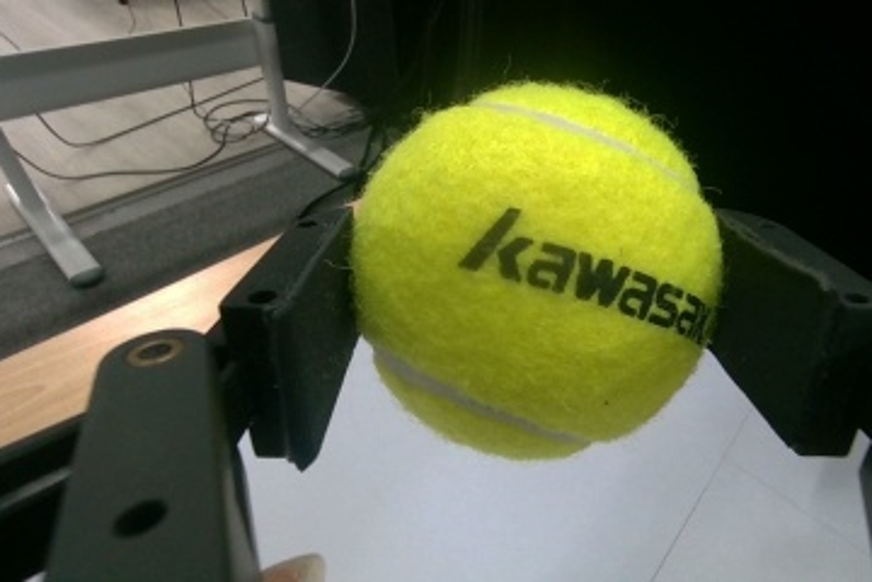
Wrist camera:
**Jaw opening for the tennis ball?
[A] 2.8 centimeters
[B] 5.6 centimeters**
[B]

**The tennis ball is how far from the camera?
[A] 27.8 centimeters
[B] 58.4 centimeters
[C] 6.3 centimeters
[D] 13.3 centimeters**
[C]

